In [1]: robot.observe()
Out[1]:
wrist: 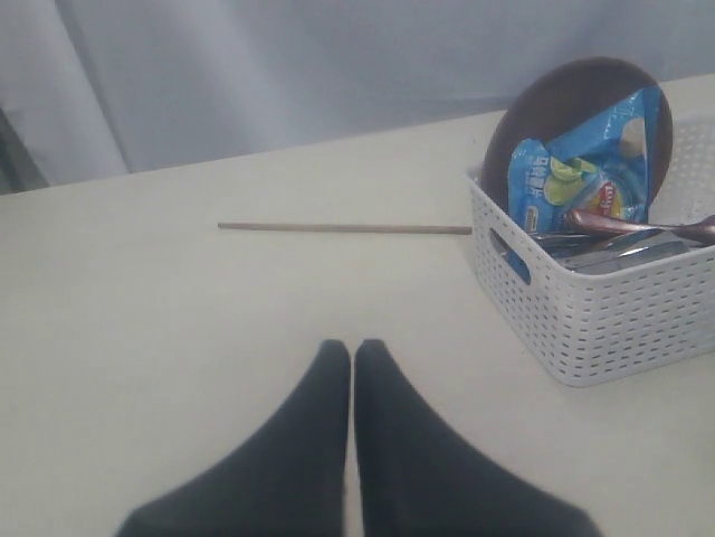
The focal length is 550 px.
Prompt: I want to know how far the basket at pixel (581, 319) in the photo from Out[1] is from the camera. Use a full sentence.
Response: Measured from the camera, the basket at pixel (581, 319) in the photo from Out[1] is 0.296 meters away.

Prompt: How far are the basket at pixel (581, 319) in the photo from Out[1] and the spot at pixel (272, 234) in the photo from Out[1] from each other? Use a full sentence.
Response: The actual distance between the basket at pixel (581, 319) in the photo from Out[1] and the spot at pixel (272, 234) in the photo from Out[1] is close to 0.281 meters.

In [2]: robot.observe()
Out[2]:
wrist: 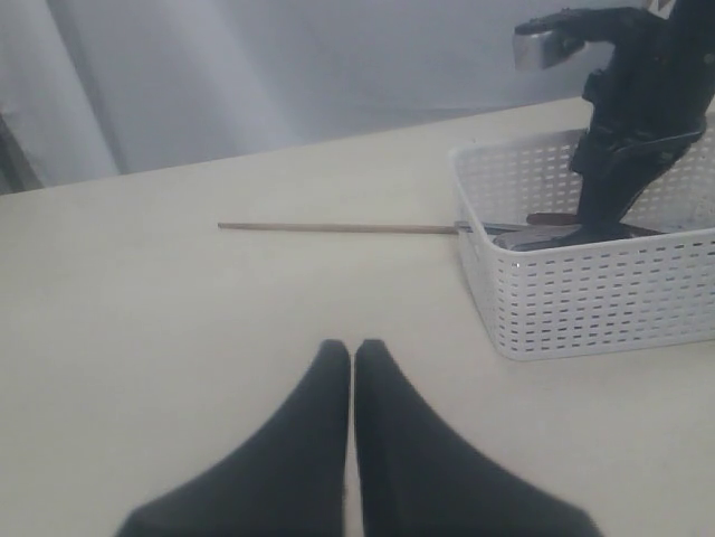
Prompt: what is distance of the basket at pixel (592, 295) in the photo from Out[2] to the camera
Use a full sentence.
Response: The camera is separated from the basket at pixel (592, 295) in the photo from Out[2] by 0.308 meters.

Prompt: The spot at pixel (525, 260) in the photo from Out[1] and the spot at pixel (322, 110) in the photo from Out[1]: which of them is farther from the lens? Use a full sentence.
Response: Between the spot at pixel (322, 110) in the photo from Out[1] and the spot at pixel (525, 260) in the photo from Out[1], the one that lies farther from the camera is the spot at pixel (322, 110) in the photo from Out[1].

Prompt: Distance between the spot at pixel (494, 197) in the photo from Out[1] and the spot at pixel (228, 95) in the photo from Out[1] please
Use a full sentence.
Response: The 3D distance between the spot at pixel (494, 197) in the photo from Out[1] and the spot at pixel (228, 95) in the photo from Out[1] comes to 0.412 meters.

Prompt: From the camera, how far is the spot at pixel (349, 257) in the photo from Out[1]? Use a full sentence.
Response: The distance from the camera to the spot at pixel (349, 257) in the photo from Out[1] comes out to 0.450 meters.

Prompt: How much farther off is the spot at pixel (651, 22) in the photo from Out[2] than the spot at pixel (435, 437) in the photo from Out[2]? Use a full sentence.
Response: The spot at pixel (651, 22) in the photo from Out[2] is farther from the camera than the spot at pixel (435, 437) in the photo from Out[2] by 0.215 meters.

